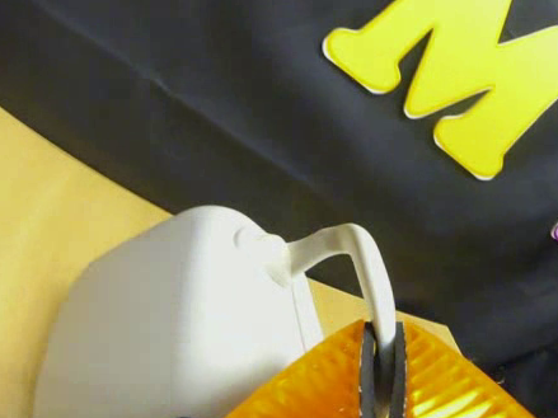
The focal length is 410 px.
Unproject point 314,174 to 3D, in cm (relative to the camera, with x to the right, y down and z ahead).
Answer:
(4.9, -5.3, 55.2)

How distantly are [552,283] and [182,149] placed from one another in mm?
806

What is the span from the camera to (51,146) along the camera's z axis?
506mm

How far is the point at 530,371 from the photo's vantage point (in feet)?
2.78

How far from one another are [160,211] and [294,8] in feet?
1.20

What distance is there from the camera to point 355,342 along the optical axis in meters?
0.13

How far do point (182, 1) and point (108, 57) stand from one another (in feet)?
0.39

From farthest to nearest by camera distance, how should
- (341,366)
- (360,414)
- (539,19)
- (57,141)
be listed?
(57,141) → (539,19) → (341,366) → (360,414)

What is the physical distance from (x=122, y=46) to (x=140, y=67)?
3.9 cm

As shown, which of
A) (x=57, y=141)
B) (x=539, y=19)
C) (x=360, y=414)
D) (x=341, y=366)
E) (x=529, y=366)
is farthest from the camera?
(x=529, y=366)

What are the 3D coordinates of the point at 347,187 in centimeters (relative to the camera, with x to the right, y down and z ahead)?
(9.7, -3.4, 56.6)

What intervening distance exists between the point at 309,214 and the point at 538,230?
434 millimetres

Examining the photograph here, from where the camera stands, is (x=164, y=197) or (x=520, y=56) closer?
(x=520, y=56)

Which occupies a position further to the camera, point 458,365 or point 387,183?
point 387,183

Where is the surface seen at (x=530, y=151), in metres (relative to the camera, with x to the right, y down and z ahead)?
(0.392, -0.095, 0.537)

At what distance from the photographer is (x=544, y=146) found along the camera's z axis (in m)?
0.53

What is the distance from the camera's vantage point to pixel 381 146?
0.53m

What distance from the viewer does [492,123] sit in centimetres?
50.3

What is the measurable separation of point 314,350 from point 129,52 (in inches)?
17.67

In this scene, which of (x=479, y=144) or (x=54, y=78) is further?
(x=479, y=144)

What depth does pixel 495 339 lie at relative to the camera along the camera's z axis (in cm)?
83.4

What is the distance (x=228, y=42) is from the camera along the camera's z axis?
43.4 cm

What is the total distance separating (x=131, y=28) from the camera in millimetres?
417
